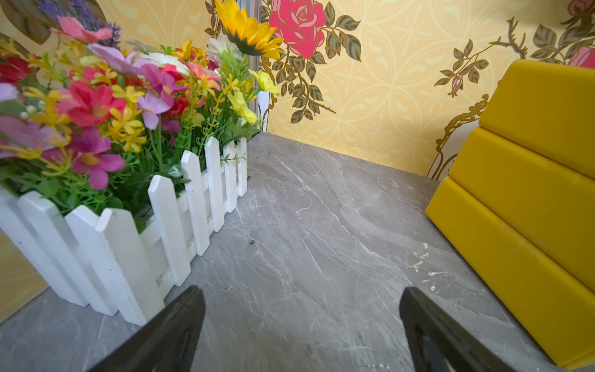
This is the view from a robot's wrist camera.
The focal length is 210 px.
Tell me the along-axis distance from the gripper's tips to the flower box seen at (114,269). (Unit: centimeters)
Approx. 3.4 cm
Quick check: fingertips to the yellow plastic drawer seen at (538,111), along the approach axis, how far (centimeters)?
Approx. 15.7 cm
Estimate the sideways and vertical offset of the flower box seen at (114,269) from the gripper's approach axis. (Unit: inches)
Left 4.7 in, then down 0.8 in
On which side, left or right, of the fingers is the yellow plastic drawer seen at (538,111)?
Right
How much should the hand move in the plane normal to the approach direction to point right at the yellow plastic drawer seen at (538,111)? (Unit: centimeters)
Right 24.5 cm, then up 5.1 cm
